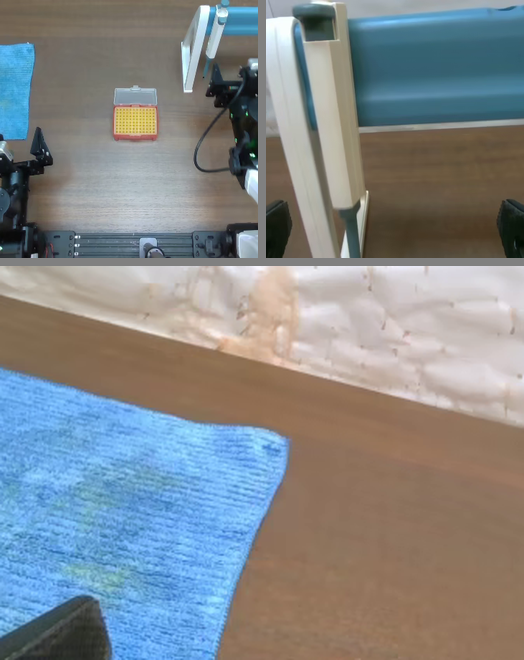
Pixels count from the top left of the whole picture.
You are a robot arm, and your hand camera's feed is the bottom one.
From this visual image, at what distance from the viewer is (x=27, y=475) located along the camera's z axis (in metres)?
0.38

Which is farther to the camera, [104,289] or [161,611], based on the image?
[104,289]

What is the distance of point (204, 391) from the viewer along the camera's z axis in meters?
0.53

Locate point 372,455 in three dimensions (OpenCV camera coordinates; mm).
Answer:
(107, -8, 476)

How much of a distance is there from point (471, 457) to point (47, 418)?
402 mm

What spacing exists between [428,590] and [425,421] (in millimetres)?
267

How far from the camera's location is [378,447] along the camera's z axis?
0.49m

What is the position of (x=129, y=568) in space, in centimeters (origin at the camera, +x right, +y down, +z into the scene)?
(-7.7, 6.3, 32.0)

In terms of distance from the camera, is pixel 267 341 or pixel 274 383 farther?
pixel 267 341

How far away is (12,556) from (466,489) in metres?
0.36

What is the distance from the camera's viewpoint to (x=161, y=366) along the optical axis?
563 mm

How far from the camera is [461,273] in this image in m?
0.52

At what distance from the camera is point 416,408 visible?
22.93 inches

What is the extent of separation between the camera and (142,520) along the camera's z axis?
14.06 inches

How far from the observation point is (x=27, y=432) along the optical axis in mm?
420

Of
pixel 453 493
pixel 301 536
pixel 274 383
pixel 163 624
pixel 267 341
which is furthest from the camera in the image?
pixel 267 341

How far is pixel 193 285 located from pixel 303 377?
0.17m
